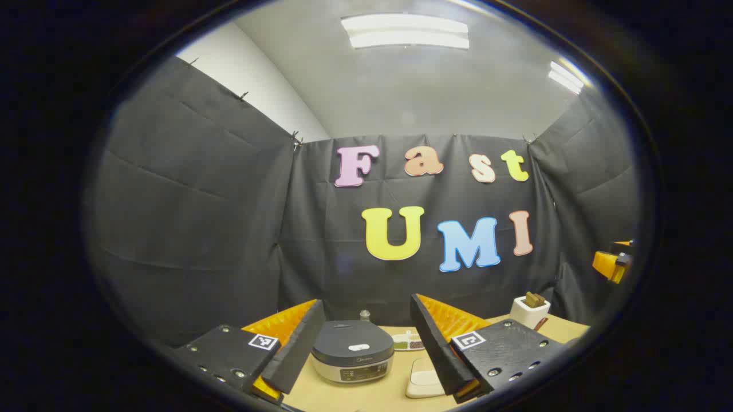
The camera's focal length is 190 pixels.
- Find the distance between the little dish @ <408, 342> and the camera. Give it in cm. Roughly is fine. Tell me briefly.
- Around 60 centimetres.
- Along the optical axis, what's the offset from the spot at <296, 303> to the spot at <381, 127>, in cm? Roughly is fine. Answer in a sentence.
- The spot at <381, 127> sits 204 centimetres further back.
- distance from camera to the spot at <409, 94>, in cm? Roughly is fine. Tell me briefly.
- Maybe 212 centimetres.
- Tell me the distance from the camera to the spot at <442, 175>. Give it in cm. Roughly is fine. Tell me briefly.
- Estimated at 108 centimetres.
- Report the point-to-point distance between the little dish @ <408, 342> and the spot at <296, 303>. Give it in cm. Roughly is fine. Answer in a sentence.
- It comes to 74 centimetres.
